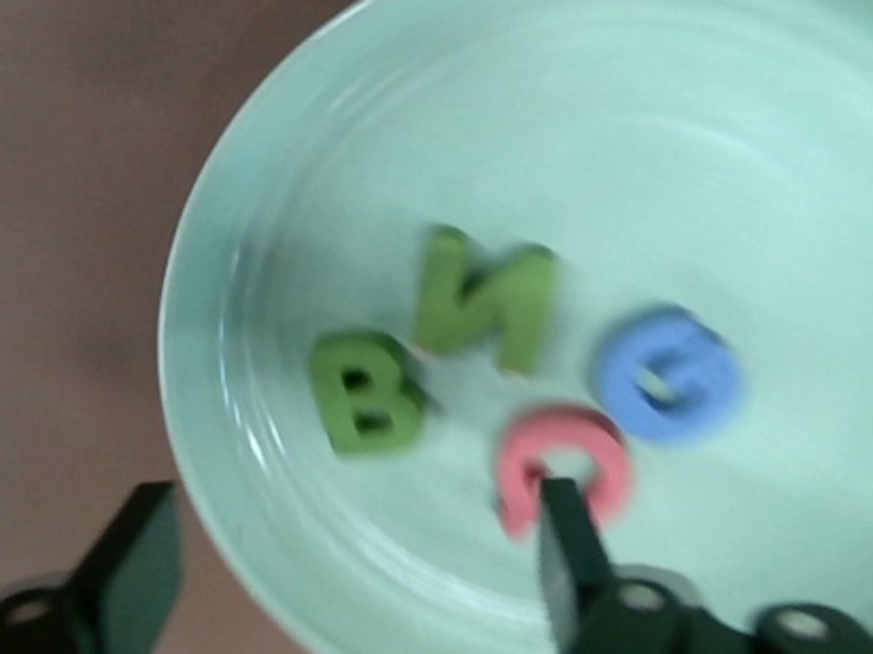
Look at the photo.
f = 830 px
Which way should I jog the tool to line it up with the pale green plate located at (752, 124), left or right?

Hmm, right.

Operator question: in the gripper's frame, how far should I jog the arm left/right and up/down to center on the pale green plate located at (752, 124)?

You'd move 8.1 centimetres to the right and 7.7 centimetres up.

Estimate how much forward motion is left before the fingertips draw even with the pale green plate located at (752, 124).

Still 1.3 centimetres.

